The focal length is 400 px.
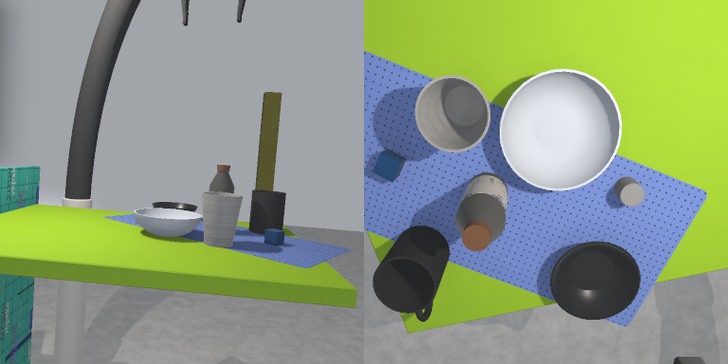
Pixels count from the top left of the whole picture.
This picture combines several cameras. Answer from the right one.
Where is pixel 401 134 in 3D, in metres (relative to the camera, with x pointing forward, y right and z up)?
(0.526, -0.197, 0.065)

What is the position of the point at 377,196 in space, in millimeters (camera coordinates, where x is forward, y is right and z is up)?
(547, -242, -20)

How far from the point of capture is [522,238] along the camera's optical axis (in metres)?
0.580

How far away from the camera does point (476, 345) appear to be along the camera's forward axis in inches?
55.72

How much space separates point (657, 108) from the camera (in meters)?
0.542

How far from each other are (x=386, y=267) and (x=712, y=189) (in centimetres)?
46.1

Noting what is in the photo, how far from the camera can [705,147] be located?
0.561 meters

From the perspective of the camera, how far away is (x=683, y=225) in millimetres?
591

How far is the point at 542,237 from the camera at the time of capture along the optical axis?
0.582m

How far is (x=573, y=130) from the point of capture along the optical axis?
0.537 metres

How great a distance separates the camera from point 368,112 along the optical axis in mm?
514

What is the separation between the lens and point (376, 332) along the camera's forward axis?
137.6cm

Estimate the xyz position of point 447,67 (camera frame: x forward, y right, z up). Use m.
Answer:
(0.507, -0.127, 0.147)
